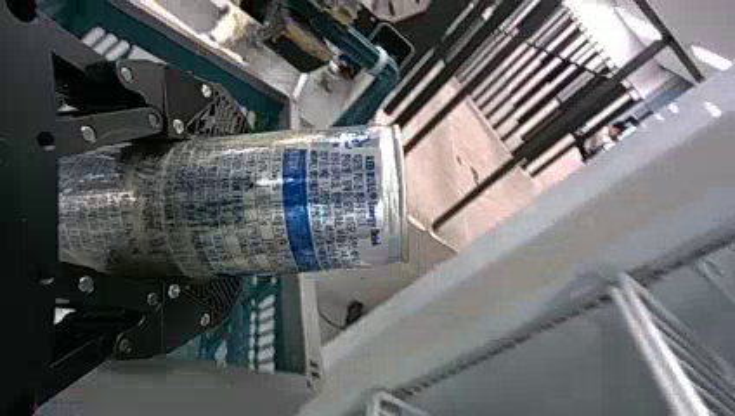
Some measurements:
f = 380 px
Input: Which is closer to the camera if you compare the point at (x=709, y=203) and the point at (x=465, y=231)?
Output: the point at (x=709, y=203)
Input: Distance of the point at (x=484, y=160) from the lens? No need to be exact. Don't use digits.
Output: two thousand three hundred seventeen millimetres
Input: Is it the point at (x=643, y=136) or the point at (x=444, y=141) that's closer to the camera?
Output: the point at (x=643, y=136)
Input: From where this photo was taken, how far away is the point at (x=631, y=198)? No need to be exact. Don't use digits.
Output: two hundred fifty-six millimetres
